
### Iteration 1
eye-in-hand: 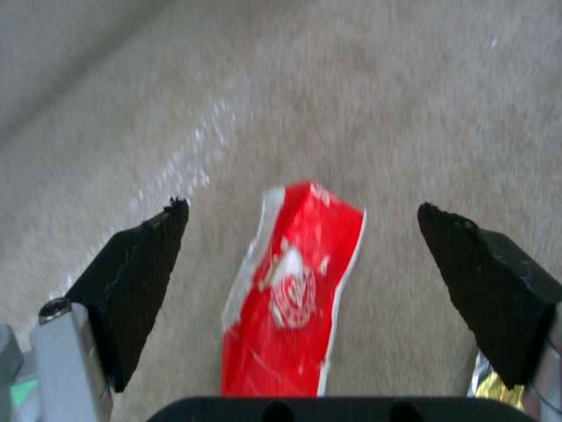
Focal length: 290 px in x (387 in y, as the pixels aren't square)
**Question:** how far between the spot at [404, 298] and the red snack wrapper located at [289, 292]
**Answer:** about 11 centimeters

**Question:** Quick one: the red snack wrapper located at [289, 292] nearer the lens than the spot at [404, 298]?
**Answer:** yes


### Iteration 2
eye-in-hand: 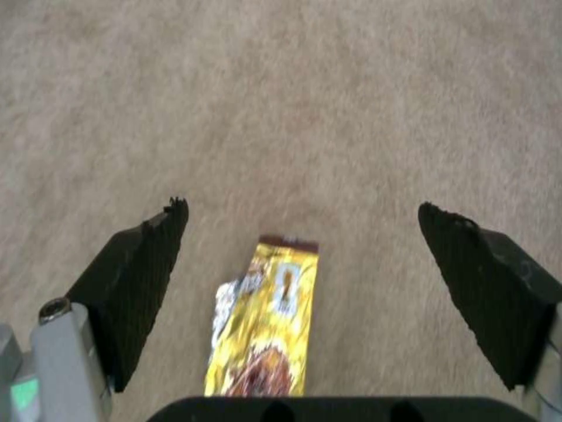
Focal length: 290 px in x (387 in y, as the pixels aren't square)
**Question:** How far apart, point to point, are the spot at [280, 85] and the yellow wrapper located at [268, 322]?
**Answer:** about 18 centimeters

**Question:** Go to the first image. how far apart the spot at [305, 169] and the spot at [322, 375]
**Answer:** about 14 centimeters

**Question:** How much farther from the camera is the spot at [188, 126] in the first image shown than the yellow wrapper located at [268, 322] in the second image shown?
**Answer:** 9 centimeters

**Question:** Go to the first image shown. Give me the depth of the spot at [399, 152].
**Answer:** about 29 centimeters

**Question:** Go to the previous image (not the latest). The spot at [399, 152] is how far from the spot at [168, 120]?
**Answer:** about 24 centimeters

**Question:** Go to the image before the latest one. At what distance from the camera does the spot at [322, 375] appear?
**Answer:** about 21 centimeters

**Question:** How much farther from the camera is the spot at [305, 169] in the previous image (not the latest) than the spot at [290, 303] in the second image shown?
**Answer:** 6 centimeters

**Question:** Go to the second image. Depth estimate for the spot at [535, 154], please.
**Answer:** about 33 centimeters

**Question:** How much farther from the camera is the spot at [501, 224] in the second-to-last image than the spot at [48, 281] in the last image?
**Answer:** 5 centimeters

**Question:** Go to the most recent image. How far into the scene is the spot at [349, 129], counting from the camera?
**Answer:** about 30 centimeters

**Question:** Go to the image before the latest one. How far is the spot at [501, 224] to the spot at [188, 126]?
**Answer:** about 32 centimeters

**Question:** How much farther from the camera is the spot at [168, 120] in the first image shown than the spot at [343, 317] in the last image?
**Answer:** 7 centimeters

